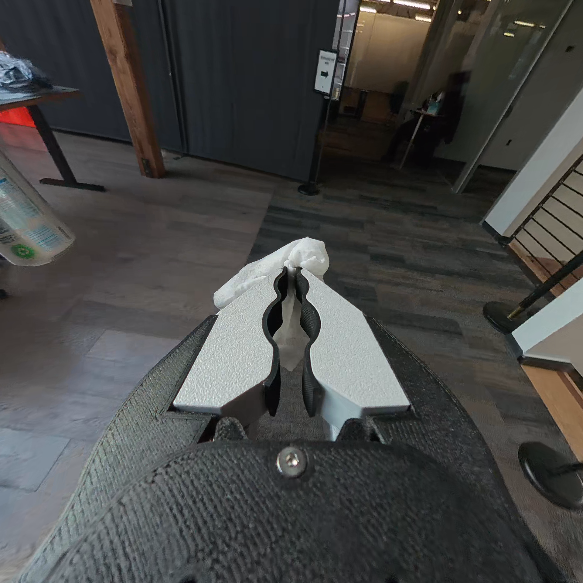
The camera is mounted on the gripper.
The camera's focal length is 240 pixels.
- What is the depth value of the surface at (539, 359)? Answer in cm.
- Roughly 150.5 cm
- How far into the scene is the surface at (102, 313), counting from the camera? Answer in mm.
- Roughly 1401 mm
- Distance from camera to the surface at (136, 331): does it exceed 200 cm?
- No
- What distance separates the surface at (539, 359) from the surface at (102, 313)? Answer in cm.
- Roughly 262.5 cm
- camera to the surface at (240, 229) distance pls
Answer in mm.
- Roughly 2203 mm
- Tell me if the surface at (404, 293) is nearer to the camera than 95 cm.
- No
